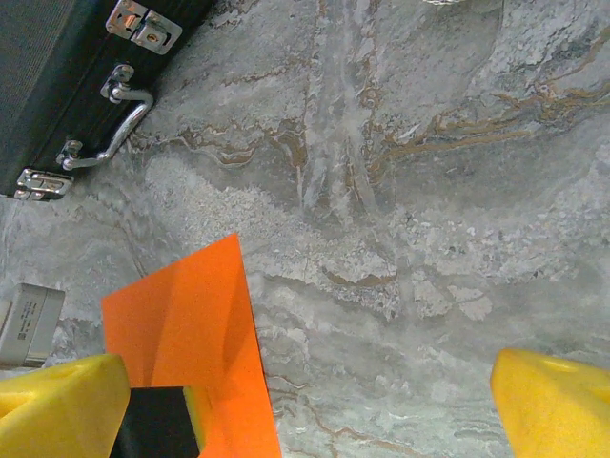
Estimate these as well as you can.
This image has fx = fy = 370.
**Question:** Distance of point x=441, y=367 relative to point x=401, y=147, in inches? Format: JSON
**Answer:** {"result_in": 3.7}

**Question:** What's the straight distance from point x=189, y=137 over to point x=573, y=430, in inches? Format: JSON
**Answer:** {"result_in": 10.3}

**Question:** From the camera, how far is point x=573, y=430, in inches? Format: JSON
**Answer:** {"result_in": 2.7}

**Question:** Range to point x=401, y=147, in inches? Format: JSON
**Answer:** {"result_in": 6.5}

**Question:** Are the camera and point x=32, y=271 separated by more than 30 inches? Format: JSON
**Answer:** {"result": false}

